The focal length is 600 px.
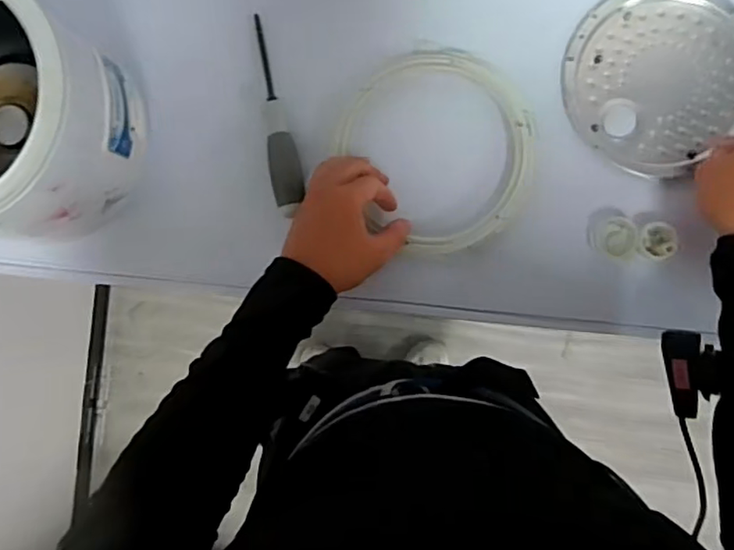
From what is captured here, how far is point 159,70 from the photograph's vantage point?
0.650m

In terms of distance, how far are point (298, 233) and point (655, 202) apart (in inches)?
13.66

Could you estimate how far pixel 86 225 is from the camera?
57.1 cm

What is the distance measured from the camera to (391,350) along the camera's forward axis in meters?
1.649

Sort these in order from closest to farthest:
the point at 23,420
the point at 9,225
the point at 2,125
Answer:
the point at 9,225 < the point at 2,125 < the point at 23,420

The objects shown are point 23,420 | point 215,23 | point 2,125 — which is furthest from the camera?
point 23,420

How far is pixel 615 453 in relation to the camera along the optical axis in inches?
57.96

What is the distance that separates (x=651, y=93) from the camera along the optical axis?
591mm

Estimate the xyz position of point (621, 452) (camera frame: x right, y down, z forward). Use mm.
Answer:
(629, 440, 1467)

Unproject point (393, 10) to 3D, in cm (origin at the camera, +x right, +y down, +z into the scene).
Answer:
(3.3, -33.3, 75.6)

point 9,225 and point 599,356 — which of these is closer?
point 9,225

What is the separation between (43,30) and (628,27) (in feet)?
1.723

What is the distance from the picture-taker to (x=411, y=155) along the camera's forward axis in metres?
0.601

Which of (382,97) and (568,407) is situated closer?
(382,97)

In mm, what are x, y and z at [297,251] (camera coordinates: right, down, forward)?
(-62, -21, 526)

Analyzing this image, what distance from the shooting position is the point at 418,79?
1.919ft

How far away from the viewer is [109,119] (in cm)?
51.1

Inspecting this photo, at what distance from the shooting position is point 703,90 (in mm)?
588

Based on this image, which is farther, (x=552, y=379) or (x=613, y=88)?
(x=552, y=379)

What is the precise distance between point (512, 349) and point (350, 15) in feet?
3.409

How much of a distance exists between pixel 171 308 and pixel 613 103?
4.429ft

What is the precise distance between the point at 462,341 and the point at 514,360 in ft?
0.520

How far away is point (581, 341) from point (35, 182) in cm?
135.0
